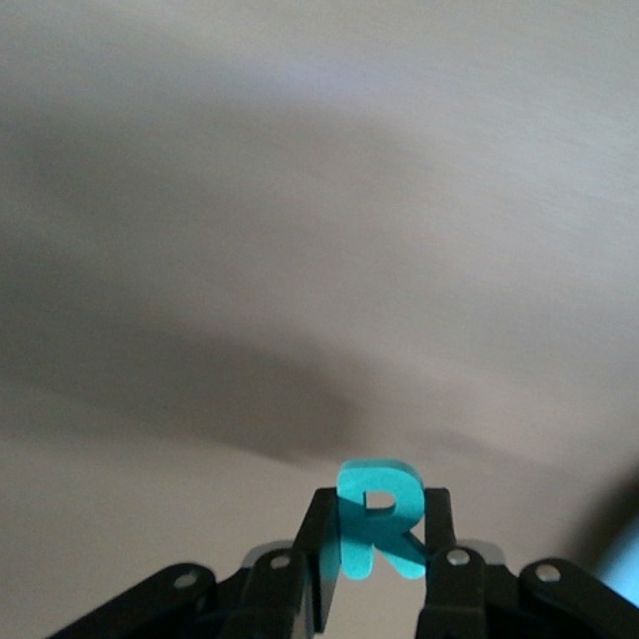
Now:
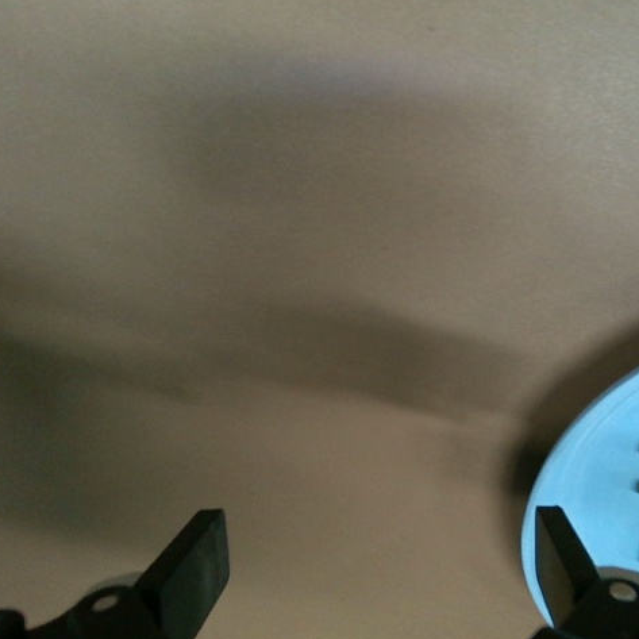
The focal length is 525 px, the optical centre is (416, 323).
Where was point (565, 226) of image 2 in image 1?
out of view
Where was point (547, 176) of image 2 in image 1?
out of view
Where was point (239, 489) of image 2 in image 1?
hidden
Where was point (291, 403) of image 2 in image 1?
hidden
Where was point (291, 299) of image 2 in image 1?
[378, 388]
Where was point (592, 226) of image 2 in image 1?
out of view
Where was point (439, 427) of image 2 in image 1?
[506, 522]
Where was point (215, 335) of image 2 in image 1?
[282, 421]
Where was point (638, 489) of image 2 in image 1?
out of view
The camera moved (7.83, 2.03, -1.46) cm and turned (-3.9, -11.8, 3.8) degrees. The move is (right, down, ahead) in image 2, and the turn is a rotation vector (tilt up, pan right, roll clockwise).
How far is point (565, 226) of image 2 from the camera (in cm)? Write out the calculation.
In image 1: out of view, so can't triangulate
Depth ≈ 19.1 cm
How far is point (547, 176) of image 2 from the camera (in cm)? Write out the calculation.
In image 1: out of view, so can't triangulate
Depth ≈ 18.5 cm
